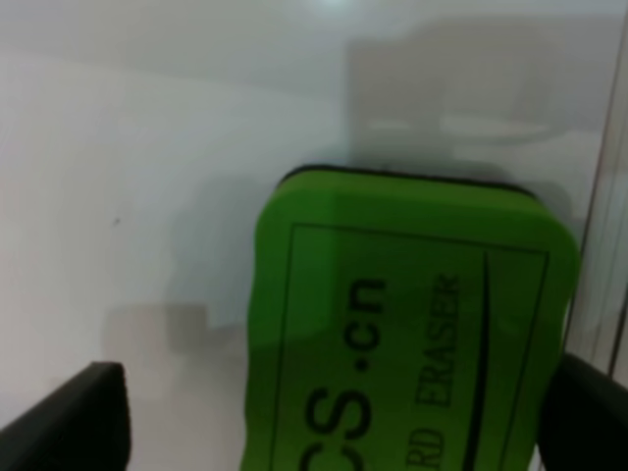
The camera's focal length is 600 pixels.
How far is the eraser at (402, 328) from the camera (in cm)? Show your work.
Real size ~ 6.1 cm
Opposite edges: (249, 315), (561, 342)
Size in the image = sqrt((561 - 249)**2 + (342 - 315)**2) = 313 px
Depth = focal length * real size / size in the image = 600 * 6.1 / 313 = 11.7 cm
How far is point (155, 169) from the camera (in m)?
0.153
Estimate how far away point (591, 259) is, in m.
0.148
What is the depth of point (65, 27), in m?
0.140
